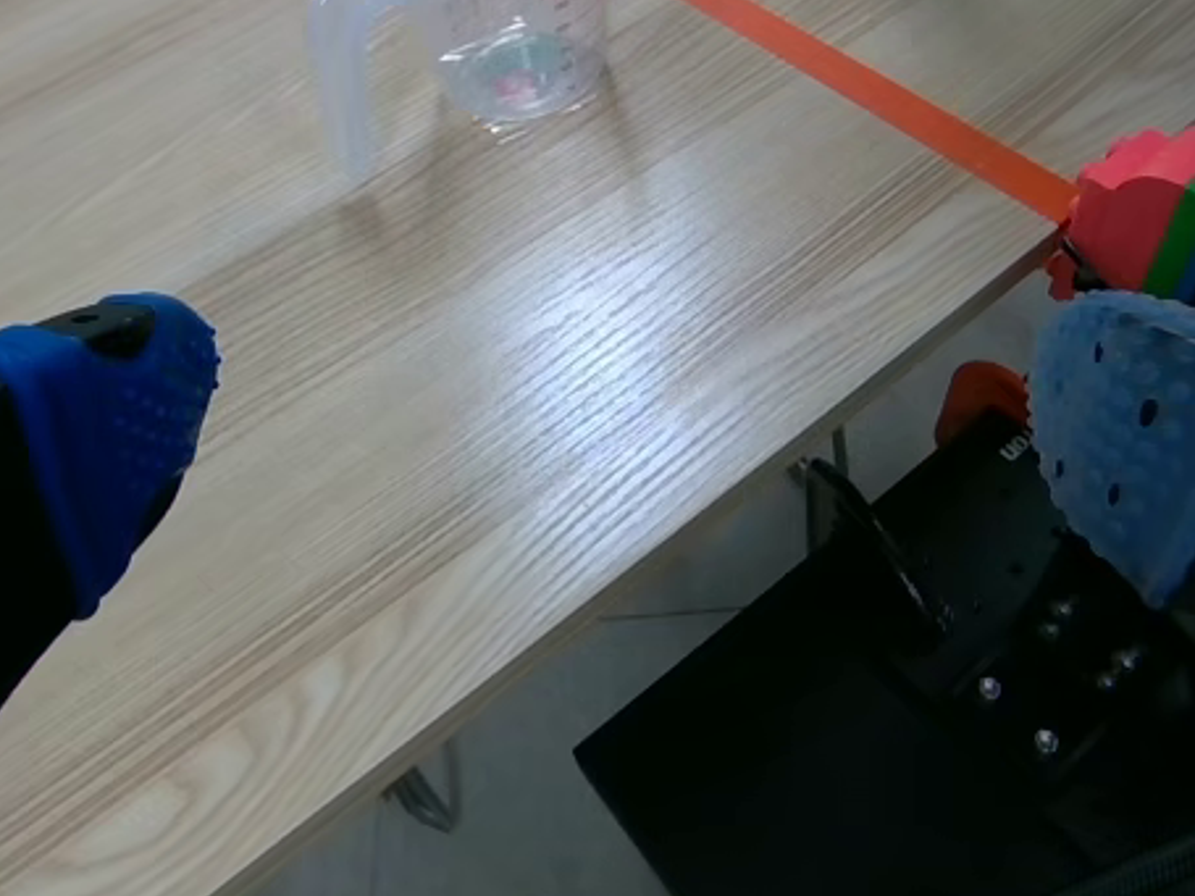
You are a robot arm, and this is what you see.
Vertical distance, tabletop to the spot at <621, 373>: 0.00 m.
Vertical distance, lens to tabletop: 0.28 m.
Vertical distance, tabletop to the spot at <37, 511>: 0.22 m.
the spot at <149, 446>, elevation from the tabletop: 0.21 m.
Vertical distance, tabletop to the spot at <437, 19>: 0.06 m.
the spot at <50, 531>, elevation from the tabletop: 0.21 m.
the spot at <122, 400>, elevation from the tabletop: 0.21 m.
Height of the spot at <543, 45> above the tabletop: 0.04 m.
